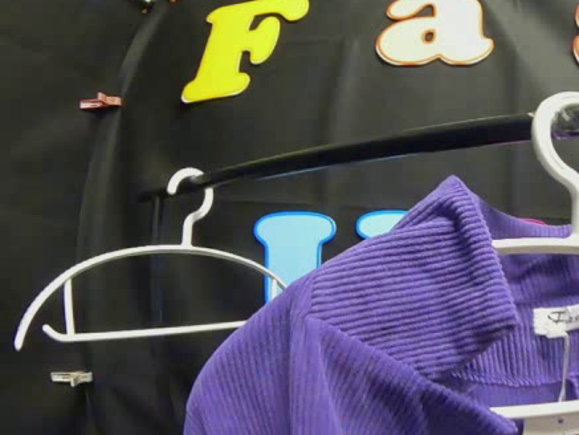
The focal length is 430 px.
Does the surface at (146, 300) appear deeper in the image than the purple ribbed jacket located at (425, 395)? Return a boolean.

true

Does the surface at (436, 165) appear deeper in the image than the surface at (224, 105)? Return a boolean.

false

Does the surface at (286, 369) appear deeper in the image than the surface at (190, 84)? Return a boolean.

false

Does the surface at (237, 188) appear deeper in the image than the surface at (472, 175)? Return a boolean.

true

